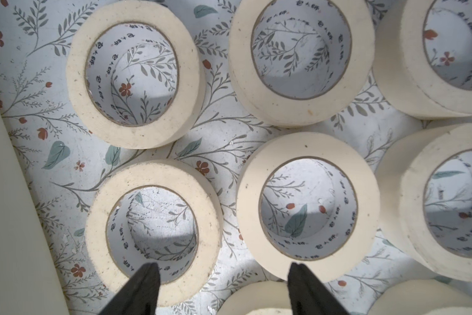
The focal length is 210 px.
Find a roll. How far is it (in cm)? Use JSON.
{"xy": [301, 38], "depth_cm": 20.7}
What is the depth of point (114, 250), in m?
0.188
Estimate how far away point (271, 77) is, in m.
0.208
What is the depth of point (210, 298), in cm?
21.9
